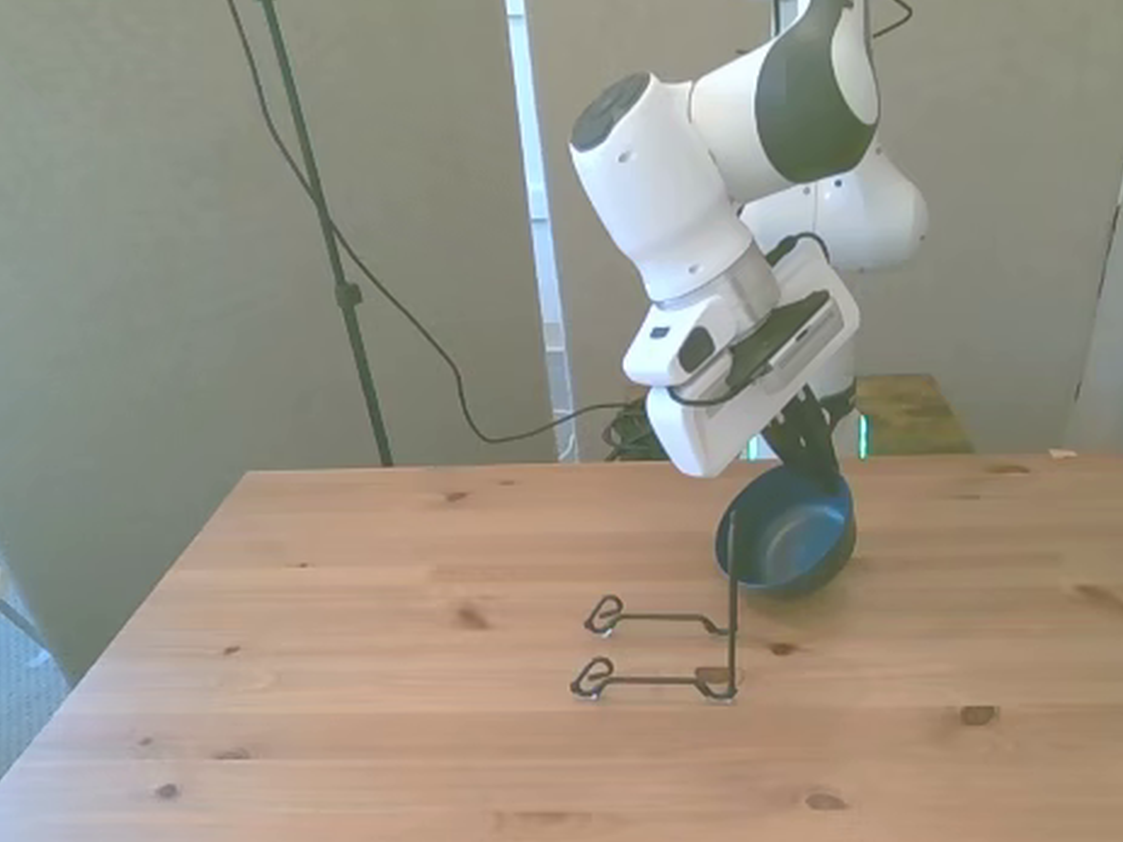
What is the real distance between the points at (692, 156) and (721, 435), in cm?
19.6
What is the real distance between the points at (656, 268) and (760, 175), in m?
0.100
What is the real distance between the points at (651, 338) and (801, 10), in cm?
24.4
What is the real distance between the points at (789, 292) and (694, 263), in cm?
10.2
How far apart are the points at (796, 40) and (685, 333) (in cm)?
20.0
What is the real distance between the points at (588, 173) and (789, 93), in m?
0.141
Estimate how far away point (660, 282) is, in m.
0.673
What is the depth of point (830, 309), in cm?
75.4
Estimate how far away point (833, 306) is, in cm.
75.5
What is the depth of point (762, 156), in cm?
65.8
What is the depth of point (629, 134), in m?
0.615
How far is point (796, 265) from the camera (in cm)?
73.1
